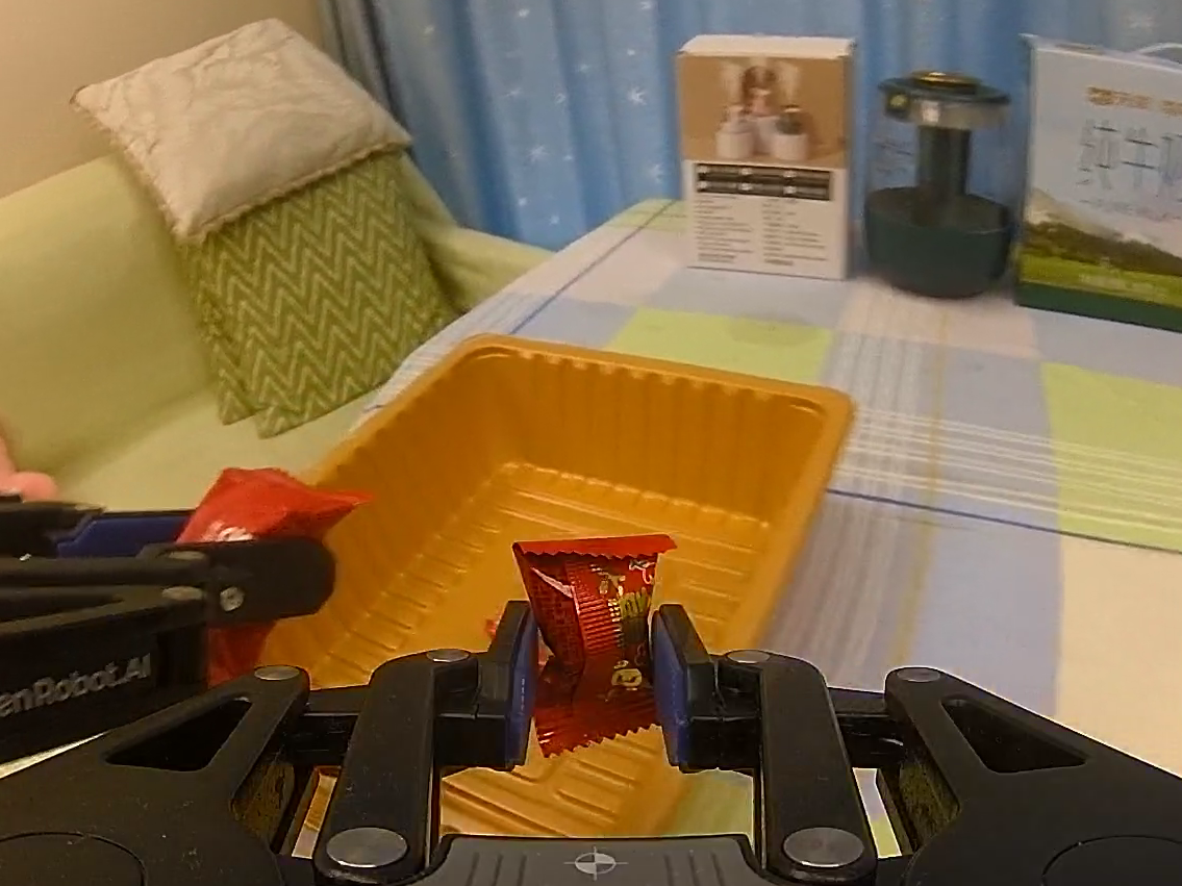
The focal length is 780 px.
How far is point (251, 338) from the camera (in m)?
1.111
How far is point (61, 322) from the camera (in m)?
1.012
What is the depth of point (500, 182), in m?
1.418
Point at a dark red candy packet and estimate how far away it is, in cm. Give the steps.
Location: (597, 631)
Opposite edges: (592, 537), (618, 736)
Size in the image = √((618 − 592)² + (736 − 537)²) = 201 px
Actual size ≈ 3.7 cm
Distance from the camera = focal length × actual size ÷ size in the image = 780 × 3.7 ÷ 201 = 14.4 cm
